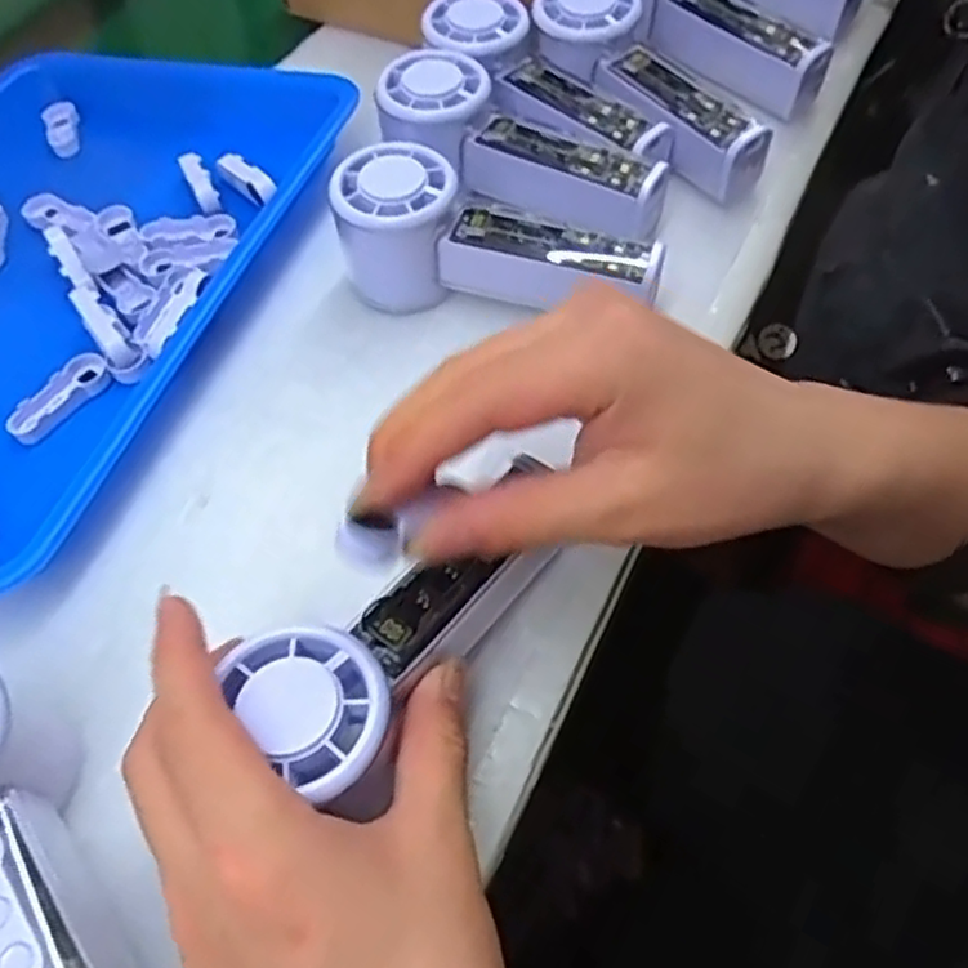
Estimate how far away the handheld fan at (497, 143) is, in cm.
42.8
